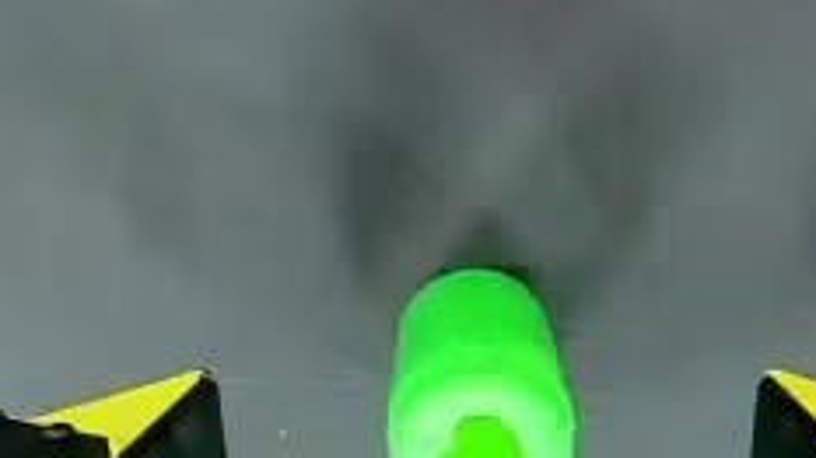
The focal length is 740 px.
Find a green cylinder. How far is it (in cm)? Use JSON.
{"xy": [481, 421], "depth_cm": 8.4}
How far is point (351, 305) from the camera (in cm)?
13.3
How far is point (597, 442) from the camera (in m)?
0.14
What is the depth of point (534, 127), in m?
0.14
